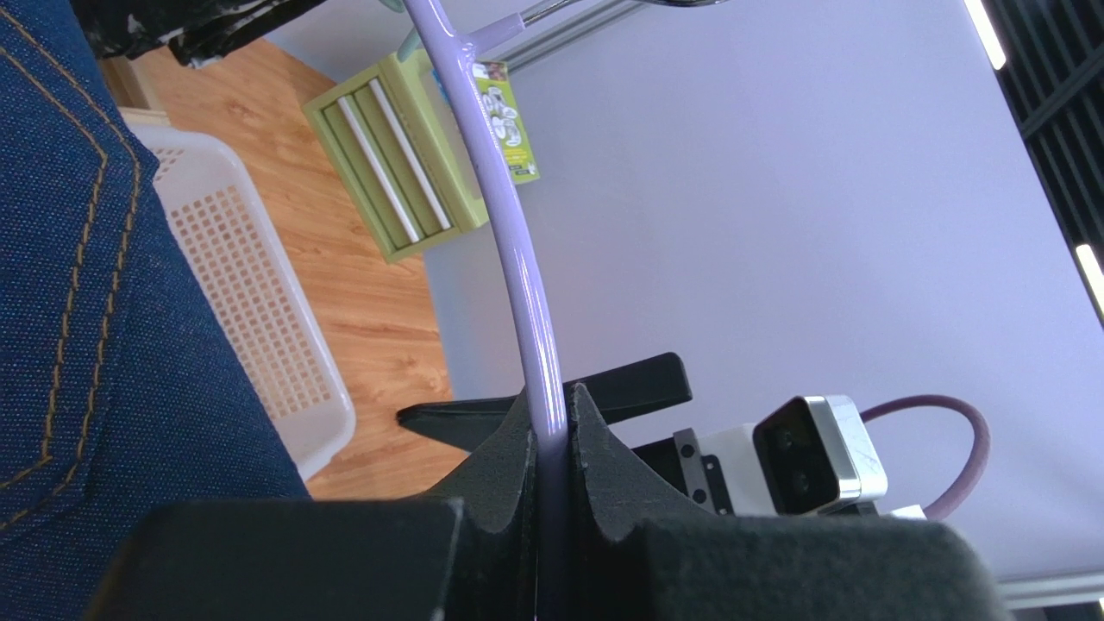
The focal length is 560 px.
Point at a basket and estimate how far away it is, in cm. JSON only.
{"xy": [220, 222], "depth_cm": 59.0}
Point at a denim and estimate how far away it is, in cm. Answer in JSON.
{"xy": [135, 428], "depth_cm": 10.9}
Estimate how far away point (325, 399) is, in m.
0.617
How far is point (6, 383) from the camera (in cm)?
9.6
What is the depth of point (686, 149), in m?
0.916
